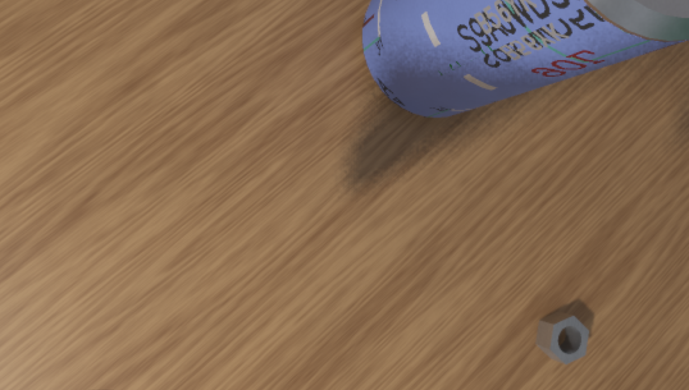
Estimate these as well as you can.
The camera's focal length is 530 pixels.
Compute the norm of the vector from the nut @ (570, 342) to the spot at (288, 68). Answer in inches. Return JSON. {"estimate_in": 7.1}
Which one's nearer, the spot at (181, 186) or the spot at (497, 123)? Return JSON. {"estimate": "spot at (181, 186)"}
Looking at this photo, what's the depth of the nut @ (570, 342), in inches? Return JSON. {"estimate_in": 10.1}
